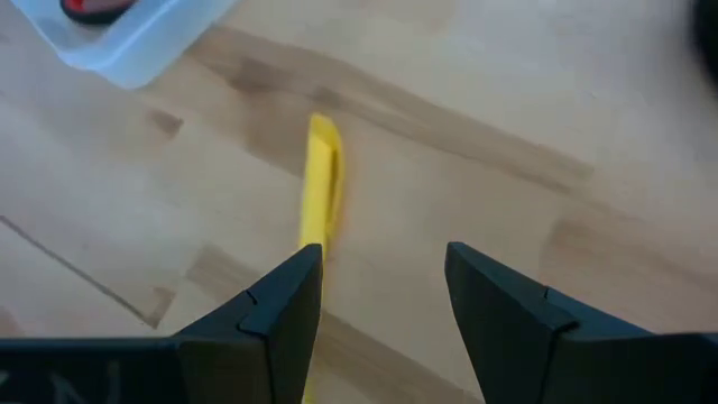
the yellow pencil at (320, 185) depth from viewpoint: 15.3 centimetres.
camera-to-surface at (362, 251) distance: 15.2 centimetres.
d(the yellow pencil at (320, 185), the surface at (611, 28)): 14.4 centimetres.
